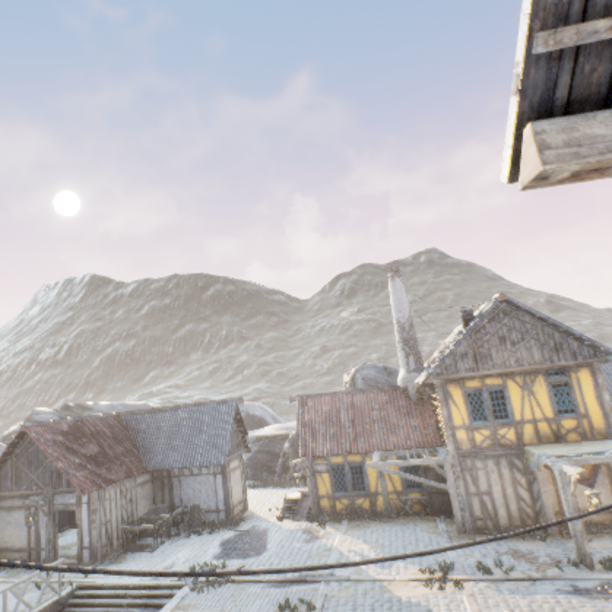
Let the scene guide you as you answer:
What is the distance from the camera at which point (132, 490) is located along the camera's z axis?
72.7ft

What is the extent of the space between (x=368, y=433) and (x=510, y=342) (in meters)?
8.01

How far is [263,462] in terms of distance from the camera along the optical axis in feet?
118

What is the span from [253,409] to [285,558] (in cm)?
3052

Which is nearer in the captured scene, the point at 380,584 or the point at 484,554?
the point at 380,584

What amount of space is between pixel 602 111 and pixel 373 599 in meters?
15.1

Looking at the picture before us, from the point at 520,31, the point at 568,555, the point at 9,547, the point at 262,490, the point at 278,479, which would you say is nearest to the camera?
the point at 520,31

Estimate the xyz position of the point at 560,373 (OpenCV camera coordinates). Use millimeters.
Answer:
(9590, 2564, 19786)

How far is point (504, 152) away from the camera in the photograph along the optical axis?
2535mm

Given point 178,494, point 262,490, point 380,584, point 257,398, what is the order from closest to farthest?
point 380,584 < point 178,494 < point 262,490 < point 257,398

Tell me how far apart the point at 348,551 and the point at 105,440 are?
1299cm

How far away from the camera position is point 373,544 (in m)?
19.1

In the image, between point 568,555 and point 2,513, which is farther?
point 2,513

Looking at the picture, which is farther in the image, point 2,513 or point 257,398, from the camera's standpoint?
point 257,398

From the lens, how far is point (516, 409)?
19815mm

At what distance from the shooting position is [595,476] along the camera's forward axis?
18893 millimetres

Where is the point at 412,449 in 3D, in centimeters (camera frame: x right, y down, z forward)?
(464, 652, 2255)

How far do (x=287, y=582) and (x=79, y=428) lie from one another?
12805 mm

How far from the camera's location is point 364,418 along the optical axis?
2458 cm

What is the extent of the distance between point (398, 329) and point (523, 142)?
77.9 ft

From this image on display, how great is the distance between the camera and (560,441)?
63.8ft

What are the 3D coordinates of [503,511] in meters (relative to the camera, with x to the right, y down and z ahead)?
(7.28, 7.83, 19.38)

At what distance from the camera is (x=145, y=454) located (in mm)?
24429
